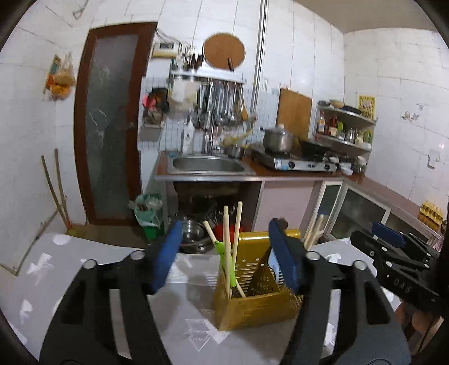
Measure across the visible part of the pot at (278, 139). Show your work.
True size ≈ 19.2 cm
Edges: (276, 126), (279, 152)
Apparent size = sqrt((279 - 276)^2 + (152 - 126)^2) = 26 px
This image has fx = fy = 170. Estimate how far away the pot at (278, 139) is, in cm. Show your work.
Depth = focal length * true size / apparent size = 170 * 19.2 / 26 = 125.5 cm
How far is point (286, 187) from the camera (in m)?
1.17
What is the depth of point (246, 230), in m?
1.21
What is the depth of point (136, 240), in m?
1.31
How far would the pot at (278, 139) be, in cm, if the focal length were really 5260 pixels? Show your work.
Depth = focal length * true size / apparent size = 5260 * 19.2 / 26 = 3884.3 cm
